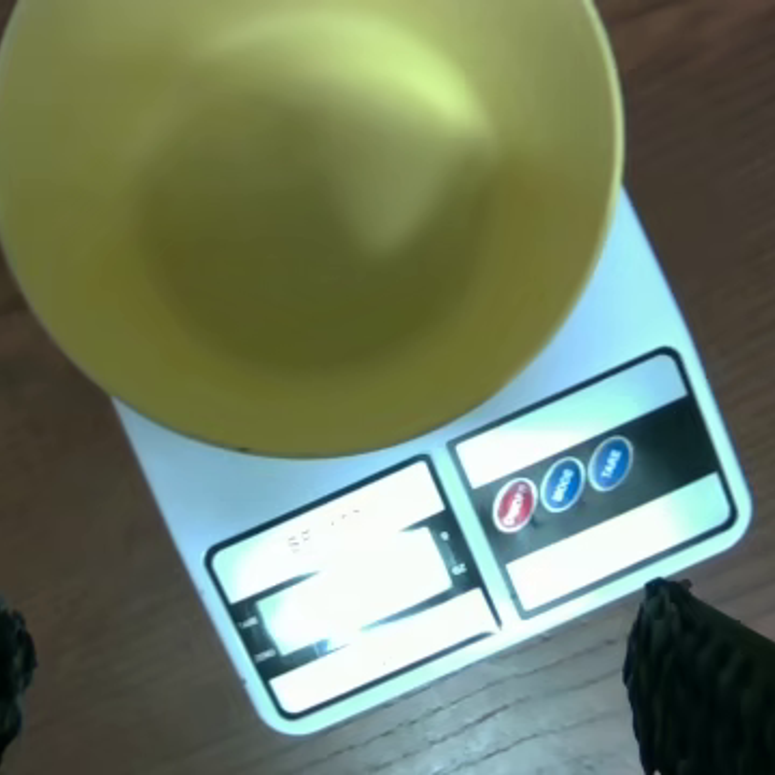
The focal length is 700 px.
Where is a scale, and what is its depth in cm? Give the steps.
Location: (651, 268)
Edge pixels: (193, 578), (698, 357)
Size in the image = √((698 - 193)² + (578 - 357)²) = 551 px
Actual size ≈ 15.1 cm
Distance = focal length × actual size / size in the image = 700 × 15.1 / 551 = 19.2 cm
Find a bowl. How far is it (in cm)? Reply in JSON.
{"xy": [308, 205], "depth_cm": 17.5}
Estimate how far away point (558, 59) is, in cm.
14.1
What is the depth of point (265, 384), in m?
0.162
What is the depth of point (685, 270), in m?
0.212
